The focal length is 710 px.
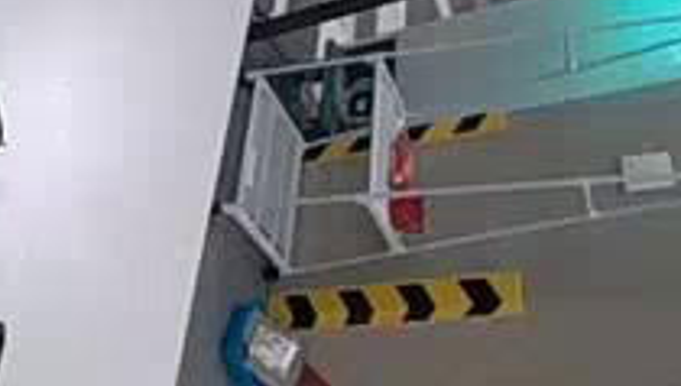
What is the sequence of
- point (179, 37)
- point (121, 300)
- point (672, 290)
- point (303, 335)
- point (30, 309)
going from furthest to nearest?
point (303, 335) > point (672, 290) > point (179, 37) > point (121, 300) > point (30, 309)

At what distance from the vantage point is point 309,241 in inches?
92.39

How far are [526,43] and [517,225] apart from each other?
2.073 feet

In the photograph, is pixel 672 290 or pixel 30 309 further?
pixel 672 290

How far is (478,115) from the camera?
8.058 feet

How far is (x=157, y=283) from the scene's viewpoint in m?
0.365

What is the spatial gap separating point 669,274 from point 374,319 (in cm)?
80.5

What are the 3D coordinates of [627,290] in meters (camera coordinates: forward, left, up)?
(1.961, -0.750, -0.261)

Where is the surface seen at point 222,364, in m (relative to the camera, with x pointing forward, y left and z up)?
(1.981, 0.344, -0.495)

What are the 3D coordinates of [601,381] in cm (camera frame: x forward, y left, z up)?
(243.9, -85.9, -63.1)

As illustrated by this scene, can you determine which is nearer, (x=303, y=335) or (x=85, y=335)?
(x=85, y=335)

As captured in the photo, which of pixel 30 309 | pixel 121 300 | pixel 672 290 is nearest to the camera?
pixel 30 309

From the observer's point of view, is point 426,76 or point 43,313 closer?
point 43,313

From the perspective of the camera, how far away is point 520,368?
240.9 centimetres

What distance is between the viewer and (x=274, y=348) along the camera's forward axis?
2037 millimetres

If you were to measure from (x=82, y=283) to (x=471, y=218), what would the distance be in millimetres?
1979

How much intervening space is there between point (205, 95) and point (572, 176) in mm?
1904

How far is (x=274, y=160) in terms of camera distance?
7.710 ft

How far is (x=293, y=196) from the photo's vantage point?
246.8 centimetres

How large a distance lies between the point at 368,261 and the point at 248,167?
18.81 inches

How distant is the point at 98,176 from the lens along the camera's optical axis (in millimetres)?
335

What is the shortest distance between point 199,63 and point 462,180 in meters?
1.935

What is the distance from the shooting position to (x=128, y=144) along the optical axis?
36.3 cm
